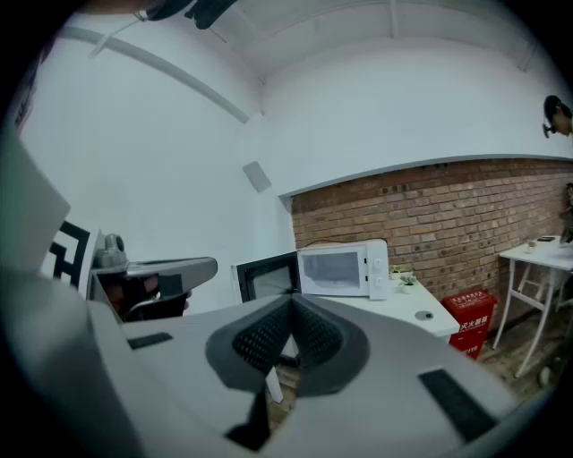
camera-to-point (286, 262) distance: 62 cm
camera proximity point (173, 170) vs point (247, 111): point (173, 170)
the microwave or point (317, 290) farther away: the microwave
